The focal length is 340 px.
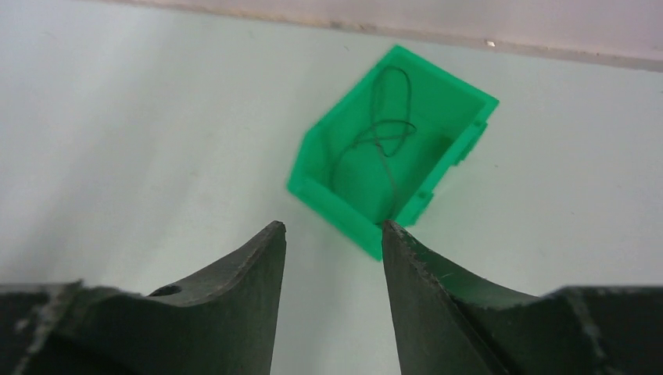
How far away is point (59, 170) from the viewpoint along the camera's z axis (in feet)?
1.318

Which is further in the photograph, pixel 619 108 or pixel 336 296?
pixel 619 108

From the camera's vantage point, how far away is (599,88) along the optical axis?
415 mm

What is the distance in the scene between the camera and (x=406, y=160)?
1.248ft

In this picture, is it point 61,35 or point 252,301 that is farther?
point 61,35

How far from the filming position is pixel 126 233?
365 mm

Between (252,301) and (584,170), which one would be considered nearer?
(252,301)

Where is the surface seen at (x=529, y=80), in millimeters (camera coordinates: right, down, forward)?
(249, -139, 425)

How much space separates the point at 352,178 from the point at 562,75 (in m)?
0.308

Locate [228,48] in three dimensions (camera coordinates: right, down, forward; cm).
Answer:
(-14.8, -19.8, 47.0)

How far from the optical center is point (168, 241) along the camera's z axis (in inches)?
14.14

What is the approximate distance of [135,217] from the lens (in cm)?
37.2

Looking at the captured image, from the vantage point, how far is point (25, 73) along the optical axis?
469mm

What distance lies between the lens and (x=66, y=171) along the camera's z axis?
1.314 ft

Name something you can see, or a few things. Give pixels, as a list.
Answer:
- cable [381,137]

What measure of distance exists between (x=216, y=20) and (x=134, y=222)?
315 mm

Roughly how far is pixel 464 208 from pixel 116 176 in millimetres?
399

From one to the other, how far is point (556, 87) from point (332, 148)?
0.987 ft
